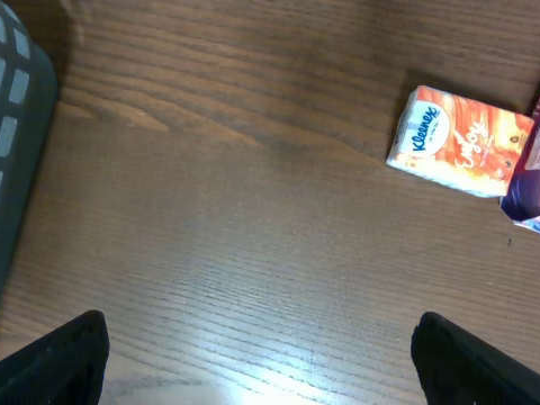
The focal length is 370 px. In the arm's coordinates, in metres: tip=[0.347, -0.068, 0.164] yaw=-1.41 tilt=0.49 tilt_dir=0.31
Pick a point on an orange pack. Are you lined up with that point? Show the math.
Orange pack: at (459, 142)
Going straight down, the gripper lands at: (275, 255)
Offset right in the image: about 0.117 m
Offset up in the image: about 0.076 m
Image right, in the arm's axes = (cos(yaw), sin(yaw)) = (cos(-1.41), sin(-1.41)) = (0.160, -0.987)
Image up, in the arm's axes = (-sin(yaw), cos(yaw)) = (0.987, 0.160)
Move = offset right * image right + offset up * image up = 0.117 * (0.160, -0.987) + 0.076 * (0.987, 0.160) = (0.094, -0.103) m
New position = tip + move = (0.347, -0.068) + (0.094, -0.103) = (0.441, -0.171) m
Length of the move = sqrt(0.094^2 + (-0.103)^2) = 0.139 m
Lined up (within 0.02 m)? 0.139 >= 0.02, so no
